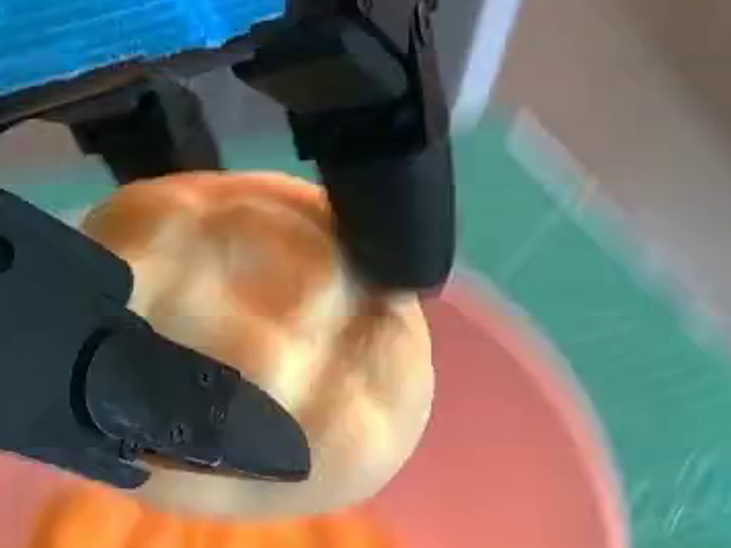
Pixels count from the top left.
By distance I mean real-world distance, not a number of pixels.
> Based on this photo, what's the distance between the spot at (134, 429) and the spot at (469, 68)?
About 104.9 centimetres.
> At what distance from the camera does the spot at (469, 68) appear?
About 108.8 centimetres.
> please estimate depth for the spot at (512, 366)
About 25.1 centimetres.
> The spot at (124, 132) and the spot at (81, 315): which one is nearer to the camera?
The spot at (81, 315).
> Who's farther from the camera here, the spot at (627, 315) or the spot at (134, 429)?
The spot at (627, 315).
> how far away is the spot at (512, 366) from the spot at (81, 315)
About 18.1 centimetres.
> How far off is the spot at (27, 540) from whoever took this picture?
About 21.7 centimetres.
